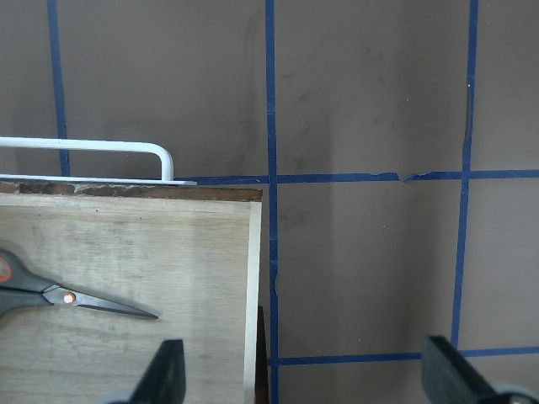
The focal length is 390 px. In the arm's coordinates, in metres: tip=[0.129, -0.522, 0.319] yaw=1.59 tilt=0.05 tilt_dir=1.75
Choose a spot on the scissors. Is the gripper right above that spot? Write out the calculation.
Scissors: pixel (23, 289)
Spot straight below the gripper: (270, 225)
Gap right in the image ≈ -0.229 m
Gap up in the image ≈ -0.033 m
Image right, in the arm's axes = (cos(yaw), sin(yaw)) = (cos(1.59), sin(1.59)) = (-0.019, 1.000)
Image up, in the arm's axes = (-sin(yaw), cos(yaw)) = (-1.000, -0.019)
Move = gap right · image right + gap up · image up = -0.229 · (-0.019, 1.000) + (-0.033) · (-1.000, -0.019) = (0.037, -0.228) m
Target = tip + move = (0.129, -0.522) + (0.037, -0.228) = (0.166, -0.750) m
Distance to move = √(0.037² + (-0.228)²) = 0.231 m
Lined up (within 0.02 m)? 0.231 ≥ 0.02, so no
